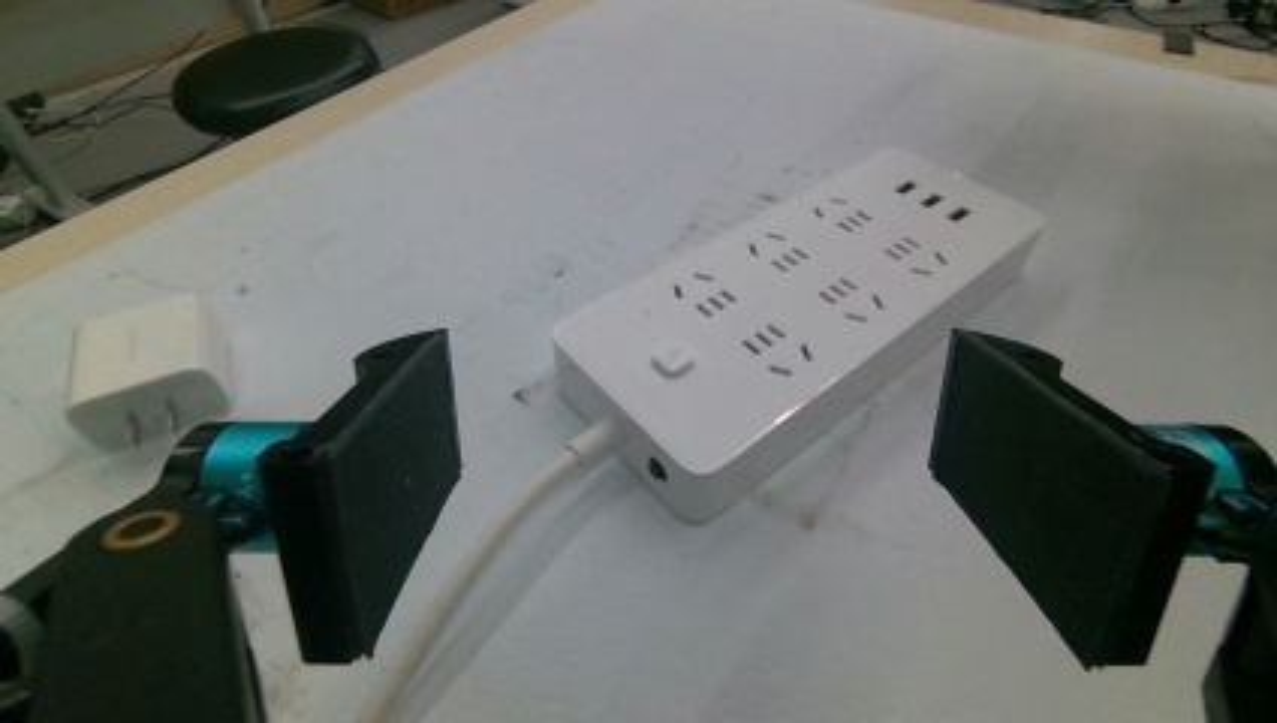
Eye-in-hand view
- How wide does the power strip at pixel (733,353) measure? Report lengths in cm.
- 8.9cm
